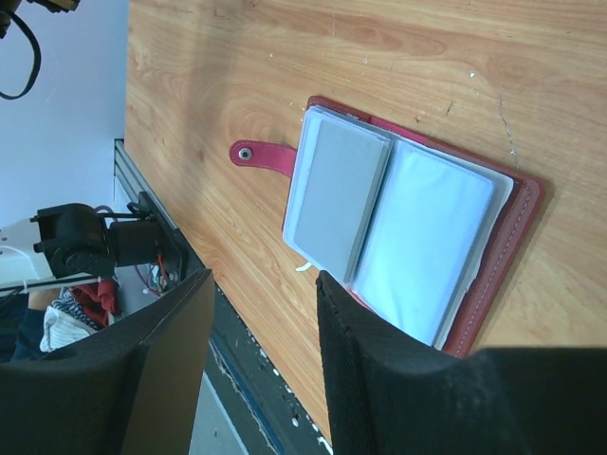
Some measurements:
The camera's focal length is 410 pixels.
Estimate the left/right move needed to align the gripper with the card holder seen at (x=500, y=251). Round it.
Probably 10 cm right.

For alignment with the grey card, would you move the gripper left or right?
I'd say right.

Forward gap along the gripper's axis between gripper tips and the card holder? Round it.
Close to 2 cm.

